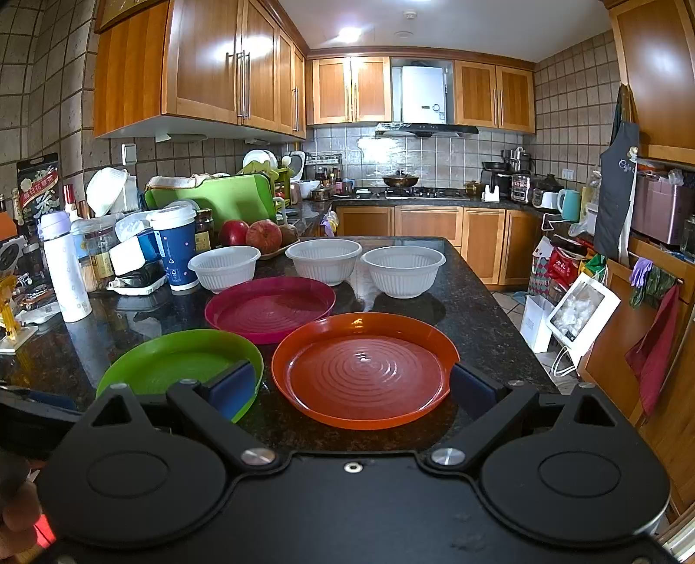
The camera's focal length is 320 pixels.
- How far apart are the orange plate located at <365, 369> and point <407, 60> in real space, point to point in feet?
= 9.8
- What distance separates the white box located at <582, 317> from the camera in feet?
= 4.2
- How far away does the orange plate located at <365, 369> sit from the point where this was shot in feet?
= 1.1
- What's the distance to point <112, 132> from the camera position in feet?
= 2.5
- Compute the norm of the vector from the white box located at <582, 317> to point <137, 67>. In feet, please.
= 6.8
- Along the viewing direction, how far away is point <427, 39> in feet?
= 6.8
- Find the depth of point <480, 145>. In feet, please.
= 9.4
